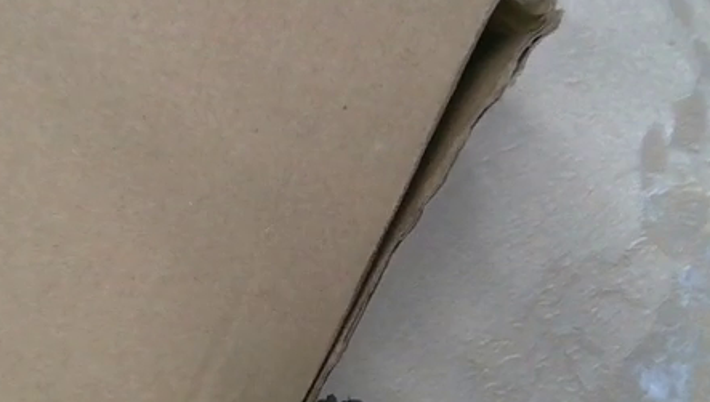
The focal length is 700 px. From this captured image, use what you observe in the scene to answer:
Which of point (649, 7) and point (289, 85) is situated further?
point (649, 7)

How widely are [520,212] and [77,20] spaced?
111 millimetres

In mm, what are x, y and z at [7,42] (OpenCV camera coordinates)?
(-49, -22, 100)

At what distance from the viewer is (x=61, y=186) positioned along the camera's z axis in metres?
0.10

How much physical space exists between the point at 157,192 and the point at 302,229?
22 millimetres

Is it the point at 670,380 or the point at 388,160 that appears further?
the point at 670,380

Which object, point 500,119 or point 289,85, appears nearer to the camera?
point 289,85

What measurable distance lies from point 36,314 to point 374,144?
0.185ft

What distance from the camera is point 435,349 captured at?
17.2 centimetres

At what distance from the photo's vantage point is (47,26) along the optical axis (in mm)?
100

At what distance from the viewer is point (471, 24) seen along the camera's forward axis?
10.4 centimetres

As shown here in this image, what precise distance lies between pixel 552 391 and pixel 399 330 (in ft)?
0.14

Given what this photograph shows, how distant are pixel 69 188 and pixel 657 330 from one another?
147 millimetres

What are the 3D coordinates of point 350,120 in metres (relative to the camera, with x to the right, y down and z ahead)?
(-0.001, -0.011, 0.103)

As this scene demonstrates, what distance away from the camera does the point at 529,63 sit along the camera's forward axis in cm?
17.2

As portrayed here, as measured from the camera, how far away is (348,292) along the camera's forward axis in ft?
0.34

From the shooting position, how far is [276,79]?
0.10m

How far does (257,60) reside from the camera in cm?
10.2

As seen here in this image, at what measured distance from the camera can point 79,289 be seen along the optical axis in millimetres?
102

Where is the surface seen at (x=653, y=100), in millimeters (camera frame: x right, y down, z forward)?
(74, -25, 176)

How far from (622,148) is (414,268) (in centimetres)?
6.0
